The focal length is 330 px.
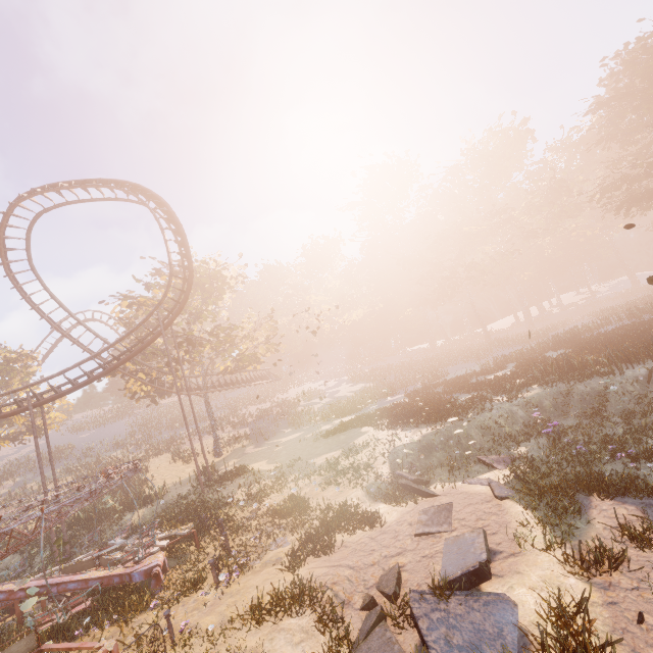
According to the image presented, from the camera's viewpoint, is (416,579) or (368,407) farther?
(368,407)

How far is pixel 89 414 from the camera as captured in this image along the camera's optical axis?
229 feet

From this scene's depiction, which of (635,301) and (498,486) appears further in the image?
(635,301)

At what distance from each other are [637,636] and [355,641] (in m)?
4.49

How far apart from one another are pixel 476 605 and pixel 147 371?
30.9m

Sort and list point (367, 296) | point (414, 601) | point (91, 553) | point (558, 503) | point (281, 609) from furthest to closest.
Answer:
point (367, 296), point (91, 553), point (558, 503), point (281, 609), point (414, 601)

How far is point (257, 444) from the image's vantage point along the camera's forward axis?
32.7m

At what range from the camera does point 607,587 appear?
5555 millimetres

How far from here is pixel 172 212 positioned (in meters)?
22.9

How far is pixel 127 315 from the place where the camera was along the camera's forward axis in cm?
3247

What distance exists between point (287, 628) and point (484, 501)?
6321 millimetres

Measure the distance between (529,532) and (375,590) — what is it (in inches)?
150

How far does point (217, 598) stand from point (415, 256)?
57.7m

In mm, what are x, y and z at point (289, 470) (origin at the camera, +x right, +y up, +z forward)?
(-2263, -8775, 19844)

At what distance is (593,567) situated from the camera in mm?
5906

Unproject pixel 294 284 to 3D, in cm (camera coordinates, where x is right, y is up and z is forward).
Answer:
(-668, 879, 6781)

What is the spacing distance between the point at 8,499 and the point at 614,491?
48.3 metres

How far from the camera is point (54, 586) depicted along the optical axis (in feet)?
32.8

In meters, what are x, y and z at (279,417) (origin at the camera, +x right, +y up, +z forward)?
(-5.75, -11.07, 39.59)

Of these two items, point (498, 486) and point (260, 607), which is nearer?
point (260, 607)

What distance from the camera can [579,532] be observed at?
710 cm

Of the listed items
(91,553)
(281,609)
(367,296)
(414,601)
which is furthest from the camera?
(367,296)

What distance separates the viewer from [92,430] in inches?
2266
